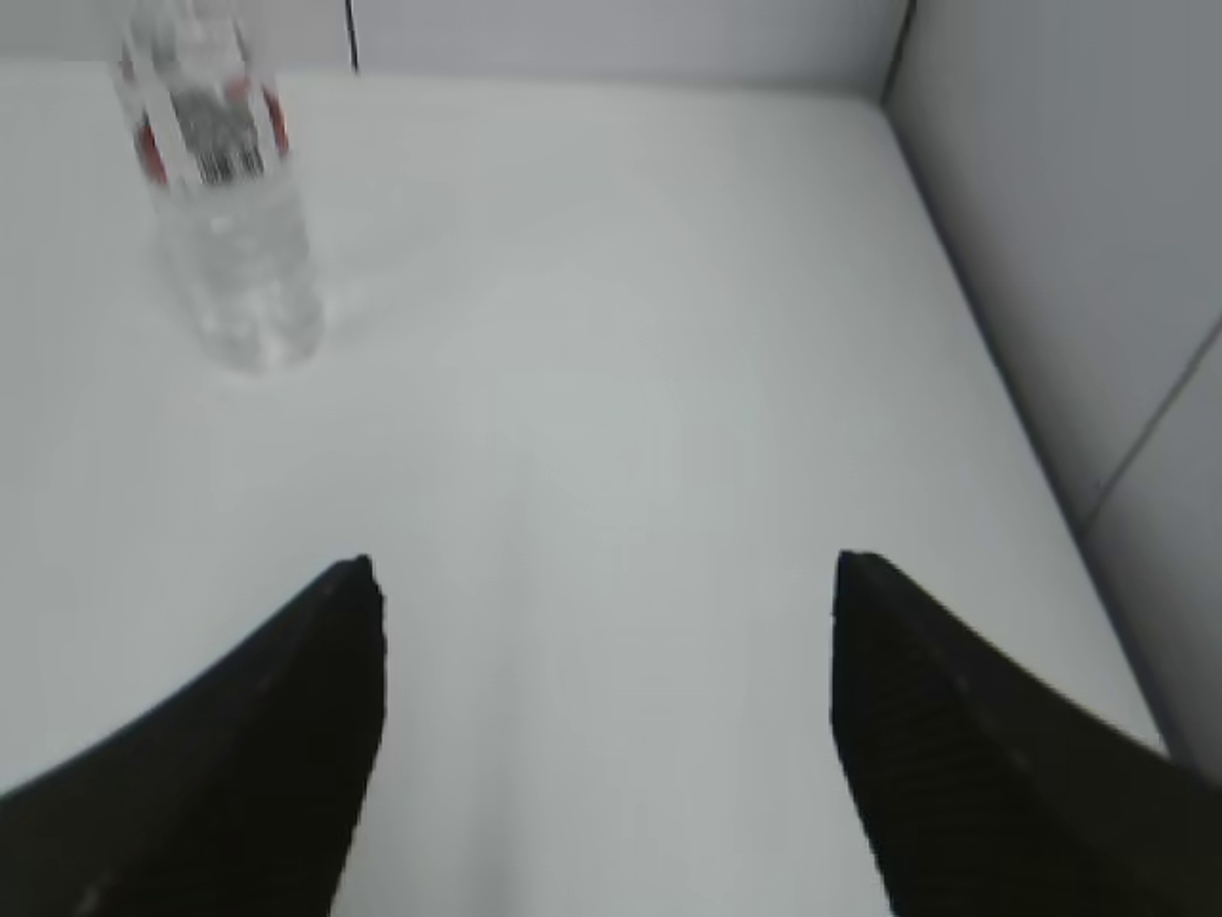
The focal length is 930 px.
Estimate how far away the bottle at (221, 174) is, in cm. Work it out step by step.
Actual span ≈ 5.9 cm
Edges: (152, 195), (288, 155)
Span in the image = √((288 - 152)² + (195 - 155)²) = 142 px
Distance from the camera = focal length × actual span / span in the image = 930 × 5.9 / 142 = 38.6 cm
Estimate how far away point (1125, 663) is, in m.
0.408
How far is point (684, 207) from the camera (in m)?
0.590
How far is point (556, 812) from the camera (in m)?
0.344
